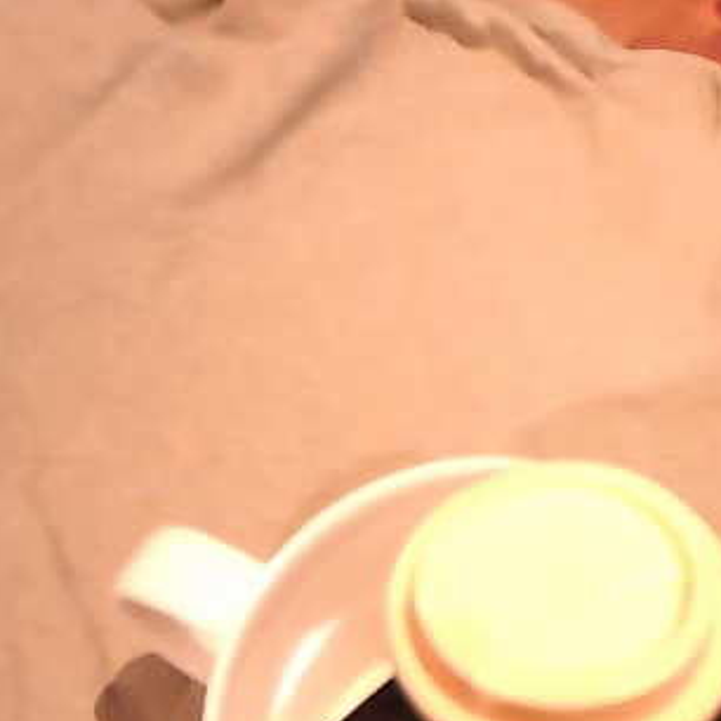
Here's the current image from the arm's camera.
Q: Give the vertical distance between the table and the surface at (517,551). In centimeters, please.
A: 12.7
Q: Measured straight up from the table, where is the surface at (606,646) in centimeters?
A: 13.2
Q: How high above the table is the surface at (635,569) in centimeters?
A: 13.0
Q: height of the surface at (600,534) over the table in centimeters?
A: 12.8
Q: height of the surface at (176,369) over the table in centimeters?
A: 0.0
